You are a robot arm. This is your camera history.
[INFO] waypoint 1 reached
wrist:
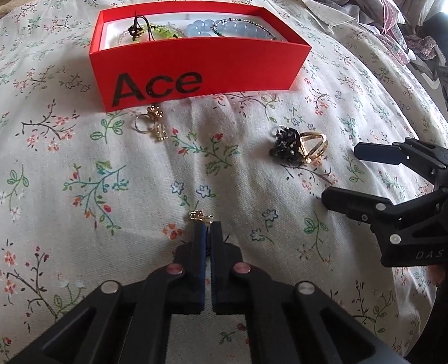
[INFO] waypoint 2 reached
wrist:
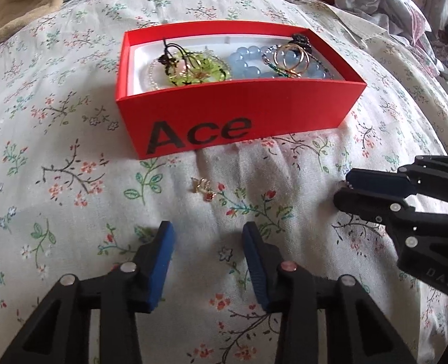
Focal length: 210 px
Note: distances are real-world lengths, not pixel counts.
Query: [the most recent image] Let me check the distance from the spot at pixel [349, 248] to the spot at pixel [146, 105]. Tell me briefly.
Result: Around 15.2cm.
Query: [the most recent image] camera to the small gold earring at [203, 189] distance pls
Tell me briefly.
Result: Estimated at 13.4cm.
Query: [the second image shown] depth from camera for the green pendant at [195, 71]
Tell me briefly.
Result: Close to 12.7cm.
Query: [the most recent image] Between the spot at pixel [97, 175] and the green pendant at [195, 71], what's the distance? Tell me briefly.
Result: About 9.8cm, straight-line.
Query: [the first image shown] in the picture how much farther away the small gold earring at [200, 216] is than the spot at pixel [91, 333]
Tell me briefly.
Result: 8.4cm, approximately.
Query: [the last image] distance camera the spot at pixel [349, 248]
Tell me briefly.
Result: Depth: 11.9cm.
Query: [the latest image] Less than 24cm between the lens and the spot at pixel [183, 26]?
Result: yes
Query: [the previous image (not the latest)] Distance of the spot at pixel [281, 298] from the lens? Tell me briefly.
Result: Roughly 6.7cm from the viewpoint.
